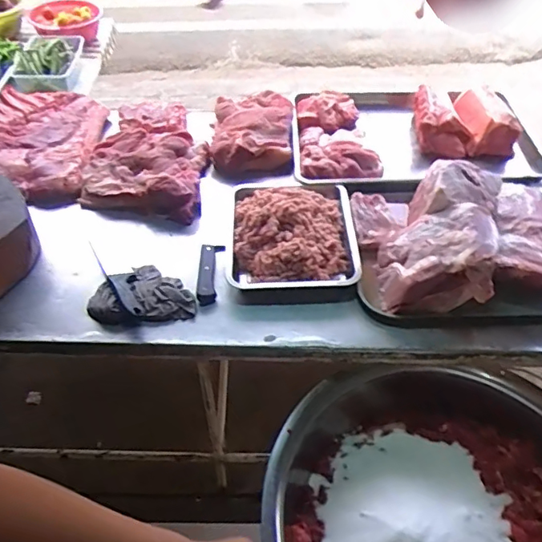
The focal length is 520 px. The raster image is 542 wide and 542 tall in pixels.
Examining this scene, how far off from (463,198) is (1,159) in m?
1.016

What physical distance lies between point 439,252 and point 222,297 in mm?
399

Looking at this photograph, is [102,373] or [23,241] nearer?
[23,241]

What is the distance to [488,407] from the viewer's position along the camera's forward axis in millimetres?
1132

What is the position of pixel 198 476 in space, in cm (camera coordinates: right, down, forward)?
(-18.3, 51.9, 132.4)

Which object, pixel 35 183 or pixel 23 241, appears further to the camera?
pixel 35 183

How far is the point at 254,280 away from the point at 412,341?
305 mm

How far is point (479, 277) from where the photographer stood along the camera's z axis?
88.8 centimetres

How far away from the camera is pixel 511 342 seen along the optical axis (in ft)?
3.018

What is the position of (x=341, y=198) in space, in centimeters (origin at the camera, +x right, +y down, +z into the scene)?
(15.1, -15.6, 112.6)

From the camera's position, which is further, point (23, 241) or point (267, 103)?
point (267, 103)

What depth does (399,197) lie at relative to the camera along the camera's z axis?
3.755ft

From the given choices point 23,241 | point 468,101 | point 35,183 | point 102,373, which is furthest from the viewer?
point 102,373

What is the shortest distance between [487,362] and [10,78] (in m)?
1.433

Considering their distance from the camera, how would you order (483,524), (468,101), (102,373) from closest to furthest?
1. (483,524)
2. (468,101)
3. (102,373)

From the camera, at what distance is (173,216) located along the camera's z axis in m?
1.117

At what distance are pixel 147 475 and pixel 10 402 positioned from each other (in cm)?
60.3

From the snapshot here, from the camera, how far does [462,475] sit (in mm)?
902

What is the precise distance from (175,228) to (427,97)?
2.268 ft

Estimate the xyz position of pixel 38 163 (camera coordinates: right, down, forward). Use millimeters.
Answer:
(-533, -248, 1205)

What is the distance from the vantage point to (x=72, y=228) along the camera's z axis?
114.3 cm

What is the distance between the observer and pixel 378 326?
93.9 centimetres

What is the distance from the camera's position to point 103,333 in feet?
3.074
